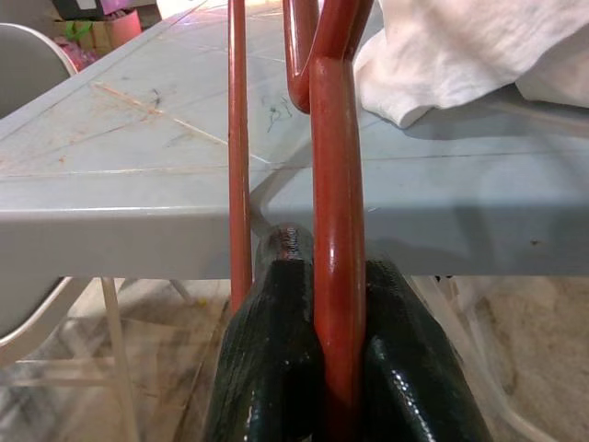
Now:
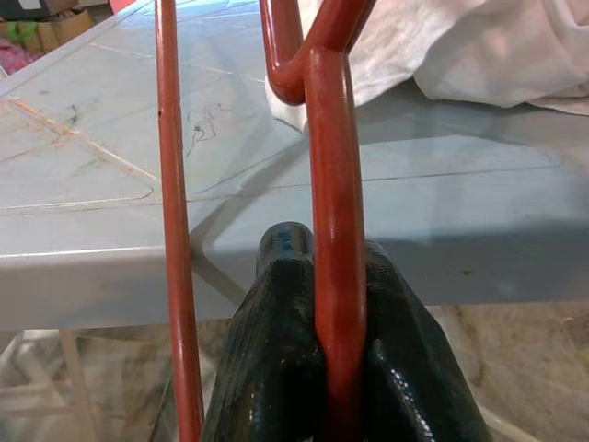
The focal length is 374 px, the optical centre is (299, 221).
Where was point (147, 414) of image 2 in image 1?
[179, 396]
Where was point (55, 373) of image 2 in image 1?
[96, 350]
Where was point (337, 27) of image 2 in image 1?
on the gripper
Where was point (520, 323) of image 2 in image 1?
[557, 334]
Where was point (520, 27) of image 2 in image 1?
out of view
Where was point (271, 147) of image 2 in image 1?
hidden
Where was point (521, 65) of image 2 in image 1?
out of view
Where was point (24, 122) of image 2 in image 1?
[113, 103]
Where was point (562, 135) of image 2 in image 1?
out of view
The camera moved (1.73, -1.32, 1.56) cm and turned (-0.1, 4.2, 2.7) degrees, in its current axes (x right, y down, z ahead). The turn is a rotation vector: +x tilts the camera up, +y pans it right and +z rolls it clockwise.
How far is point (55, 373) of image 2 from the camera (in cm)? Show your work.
In image 1: (96, 350)
Lens distortion: small
Without the rotation = (96, 350) rotated by (0.1, -4.2, -2.7) degrees = (66, 365)
Shift in x = 66 - 55 = 11 px
Pixels from centre = 66 - 299 = -233 px
Depth = (focal length * move right - pixels from centre * move ahead) / shift = (374 * 1.73 - (-233) * 1.56) / 11 = (647.02 - (-363.48)) / 11 = 1010.5 / 11 = 91.9 cm
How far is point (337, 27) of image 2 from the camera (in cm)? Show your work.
In image 1: it moves with the camera, so can't triangulate
Depth by eye: about 5.8 cm
